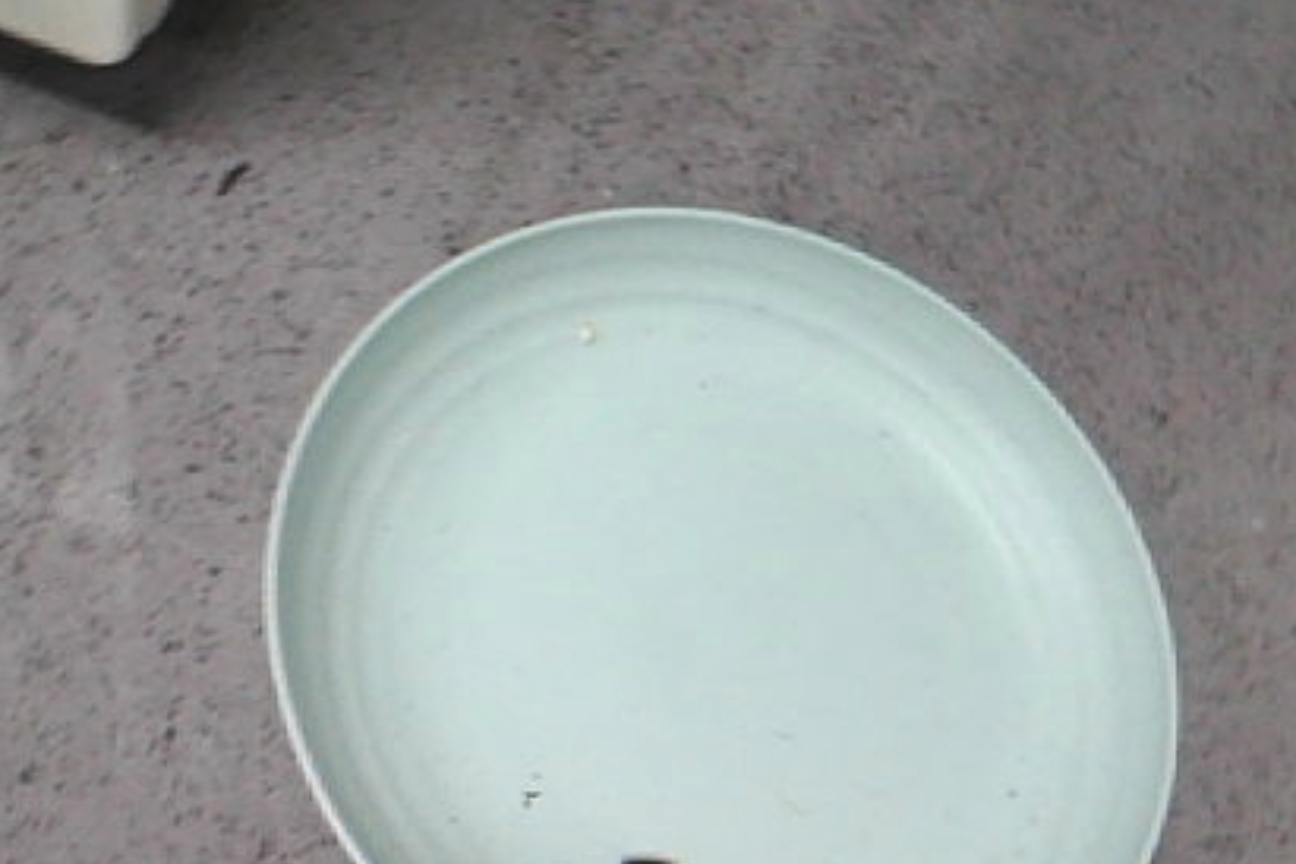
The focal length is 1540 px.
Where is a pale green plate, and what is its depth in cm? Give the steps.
Pixel: (692, 550)
Edge pixels: (278, 495), (1172, 764)
Span in pixels = √((1172 - 278)² + (764 - 495)²) = 934 px
Physical span ≈ 20.4 cm
Depth = focal length × physical span / span in pixels = 1540 × 20.4 / 934 = 33.6 cm
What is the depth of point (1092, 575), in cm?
37.2
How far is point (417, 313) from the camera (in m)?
0.346
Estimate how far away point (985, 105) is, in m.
0.459
